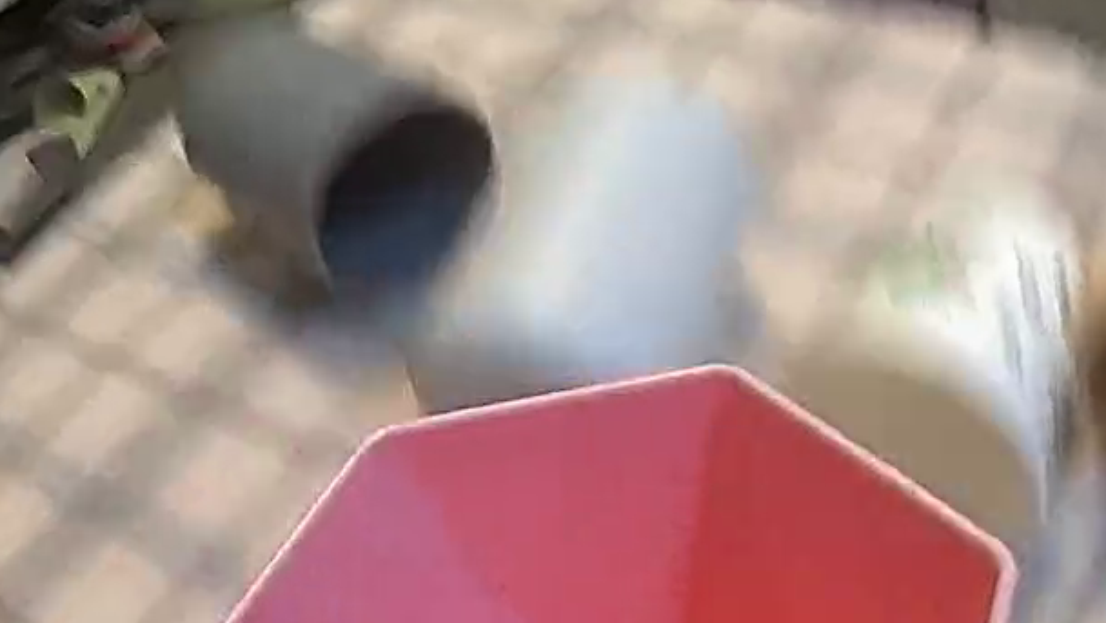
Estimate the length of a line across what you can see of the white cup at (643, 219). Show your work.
Real size ≈ 8.1 cm
Edge pixels: (462, 253), (757, 199)
Size in the image = √((757 − 462)² + (253 − 199)²) = 300 px
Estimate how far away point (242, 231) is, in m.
0.396
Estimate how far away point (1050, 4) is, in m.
1.347
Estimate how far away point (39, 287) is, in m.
0.394
